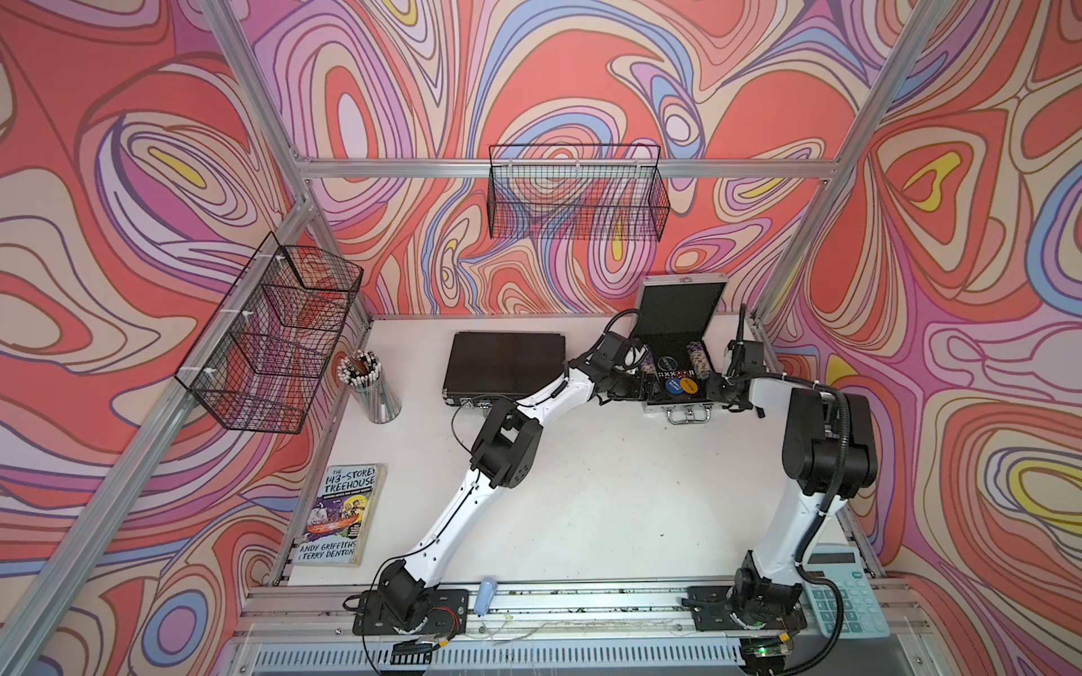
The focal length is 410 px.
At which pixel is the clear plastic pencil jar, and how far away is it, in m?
(359, 368), 0.911 m
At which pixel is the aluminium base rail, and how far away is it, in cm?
(642, 620), 74.2 cm
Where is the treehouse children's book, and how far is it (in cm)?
(343, 513), 83.4 cm
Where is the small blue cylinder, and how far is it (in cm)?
(488, 587), 74.1 cm
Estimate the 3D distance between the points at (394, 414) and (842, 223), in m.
1.139
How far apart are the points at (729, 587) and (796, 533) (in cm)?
24.6
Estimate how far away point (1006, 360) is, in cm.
59.6
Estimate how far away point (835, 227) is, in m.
0.958
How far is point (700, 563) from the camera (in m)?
0.819
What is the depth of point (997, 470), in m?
0.610
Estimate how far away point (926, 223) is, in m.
0.721
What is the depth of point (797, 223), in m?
1.032
